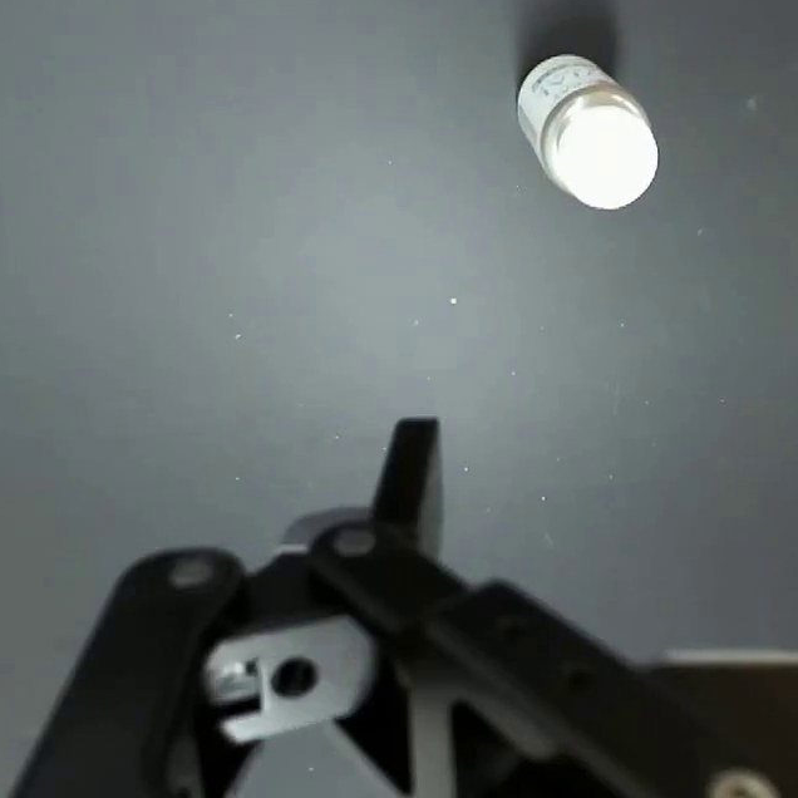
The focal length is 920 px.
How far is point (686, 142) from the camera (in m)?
0.494
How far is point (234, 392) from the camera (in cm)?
52.7
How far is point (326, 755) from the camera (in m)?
0.676
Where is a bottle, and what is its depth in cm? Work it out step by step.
Location: (581, 116)
Edges: (547, 171), (627, 91)
Apparent span = √((627 − 547)² + (171 − 91)²) = 113 px
Real span ≈ 4.8 cm
Distance = focal length × real span / apparent span = 920 × 4.8 / 113 = 39.1 cm
